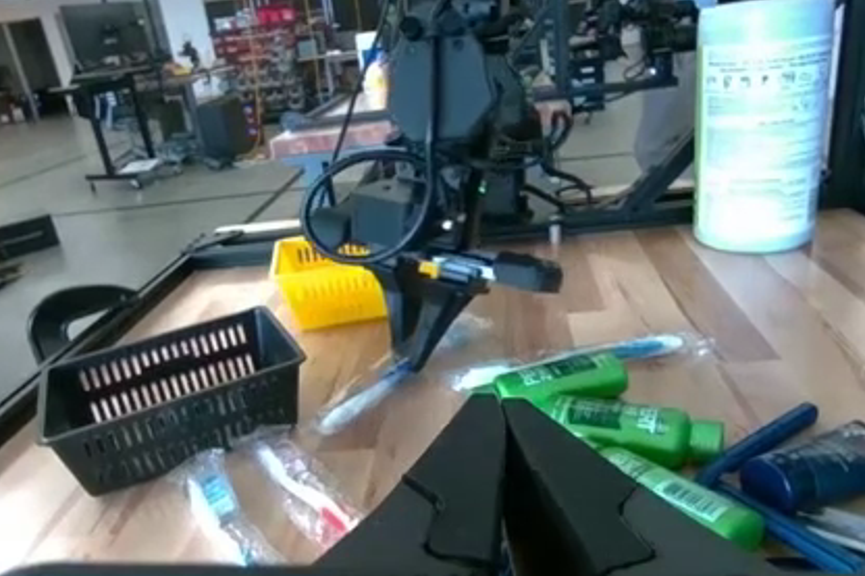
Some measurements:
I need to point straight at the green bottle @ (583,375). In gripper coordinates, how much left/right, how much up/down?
7.9cm right, 11.6cm down.
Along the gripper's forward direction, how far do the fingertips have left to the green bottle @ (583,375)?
28.2cm.
